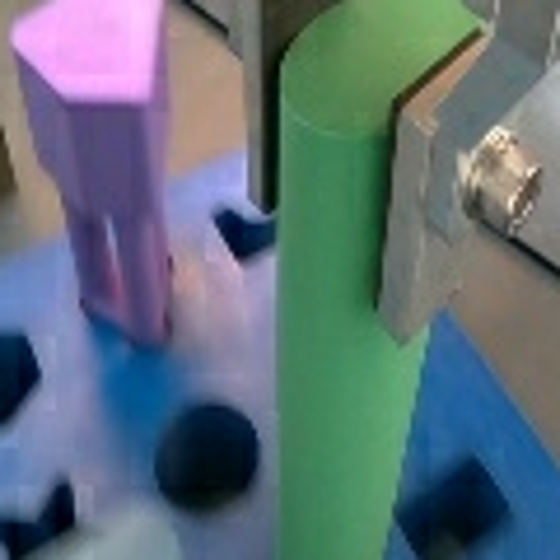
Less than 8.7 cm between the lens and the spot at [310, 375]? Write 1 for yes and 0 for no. 0
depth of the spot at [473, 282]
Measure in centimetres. 41.0 cm.
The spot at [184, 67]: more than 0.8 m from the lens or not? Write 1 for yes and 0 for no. 0
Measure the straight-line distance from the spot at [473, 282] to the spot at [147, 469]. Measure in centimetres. 21.0 cm.
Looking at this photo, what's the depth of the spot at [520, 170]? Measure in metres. 0.111 m.
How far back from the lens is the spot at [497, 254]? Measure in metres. 0.423 m.
